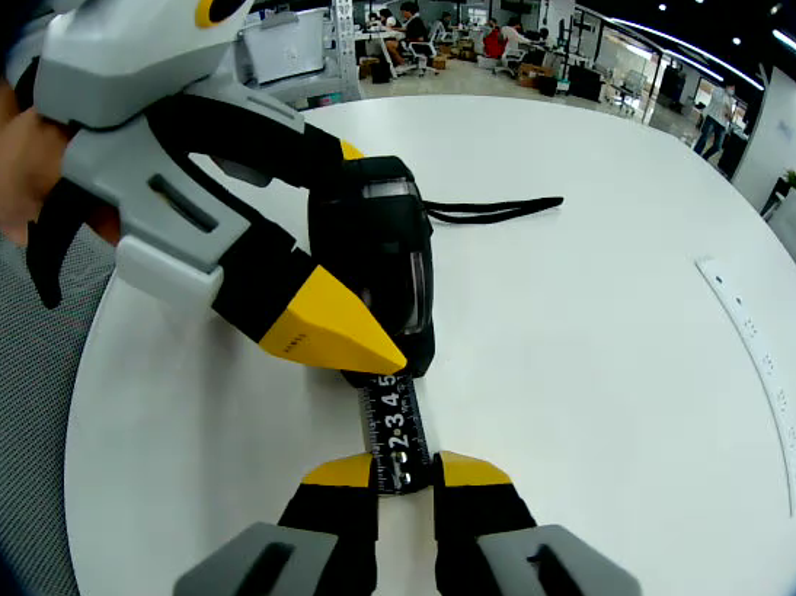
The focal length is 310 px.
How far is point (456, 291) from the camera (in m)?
0.18
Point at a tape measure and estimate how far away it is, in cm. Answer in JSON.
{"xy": [390, 400], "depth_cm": 12.7}
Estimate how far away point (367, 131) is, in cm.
32.5
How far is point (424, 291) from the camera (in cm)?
10.7
